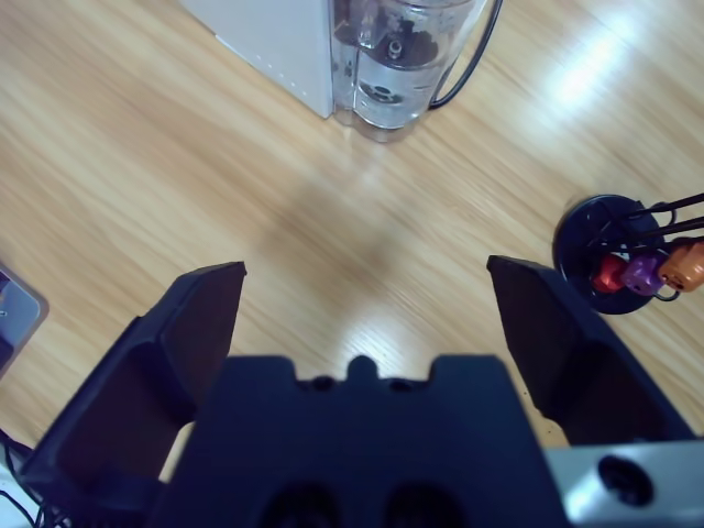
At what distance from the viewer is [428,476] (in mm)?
41

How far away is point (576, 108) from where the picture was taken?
0.313 metres

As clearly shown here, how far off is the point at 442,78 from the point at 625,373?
0.241 m

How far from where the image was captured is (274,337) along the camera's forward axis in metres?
0.282

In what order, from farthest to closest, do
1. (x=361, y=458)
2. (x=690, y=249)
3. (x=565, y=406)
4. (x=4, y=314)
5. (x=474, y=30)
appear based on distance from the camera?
(x=474, y=30), (x=4, y=314), (x=690, y=249), (x=565, y=406), (x=361, y=458)

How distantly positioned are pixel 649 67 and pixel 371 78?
31.8 centimetres

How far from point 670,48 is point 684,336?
0.299 m

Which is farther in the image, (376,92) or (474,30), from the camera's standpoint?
(474,30)

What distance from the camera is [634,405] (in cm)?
6.4

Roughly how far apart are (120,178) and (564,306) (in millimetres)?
338

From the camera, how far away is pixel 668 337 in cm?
30.8

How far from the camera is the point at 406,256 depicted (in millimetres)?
294

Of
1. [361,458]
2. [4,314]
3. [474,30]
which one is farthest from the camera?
[474,30]

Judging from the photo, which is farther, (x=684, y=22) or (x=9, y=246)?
(x=684, y=22)

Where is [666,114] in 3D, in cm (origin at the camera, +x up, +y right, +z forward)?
(16.7, 30.9, 32.0)

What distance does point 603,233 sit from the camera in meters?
0.295

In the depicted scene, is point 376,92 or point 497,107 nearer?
point 376,92

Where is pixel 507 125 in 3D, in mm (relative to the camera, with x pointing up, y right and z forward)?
(145, 138, 307)

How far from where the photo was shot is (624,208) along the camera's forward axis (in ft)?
0.986

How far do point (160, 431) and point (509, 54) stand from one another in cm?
39.3

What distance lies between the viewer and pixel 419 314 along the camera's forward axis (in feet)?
0.959

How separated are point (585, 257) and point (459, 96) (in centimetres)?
18.8

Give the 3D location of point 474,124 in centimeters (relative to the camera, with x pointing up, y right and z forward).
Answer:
(14.5, 10.6, 30.5)
